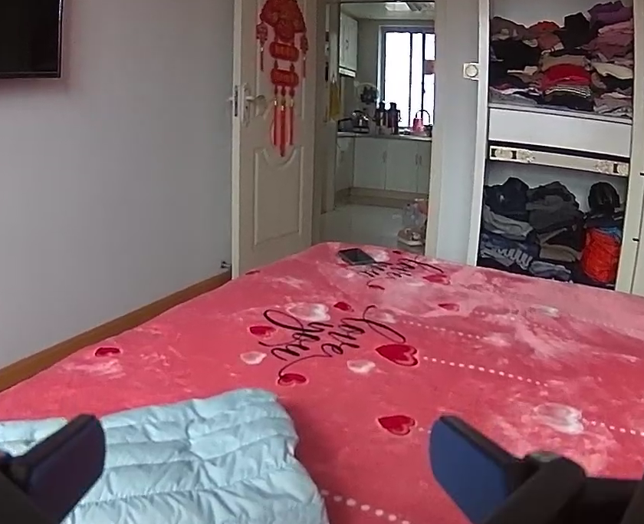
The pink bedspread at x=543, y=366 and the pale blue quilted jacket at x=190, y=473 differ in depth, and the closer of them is the pale blue quilted jacket.
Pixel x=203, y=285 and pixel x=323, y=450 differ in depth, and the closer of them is pixel x=323, y=450.
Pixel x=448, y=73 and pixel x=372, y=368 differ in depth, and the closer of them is pixel x=372, y=368.
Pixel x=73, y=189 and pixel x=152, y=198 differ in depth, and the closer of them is pixel x=73, y=189.
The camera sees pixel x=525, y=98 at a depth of 2.39 metres.
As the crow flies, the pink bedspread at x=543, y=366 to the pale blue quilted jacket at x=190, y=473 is 0.67 metres.
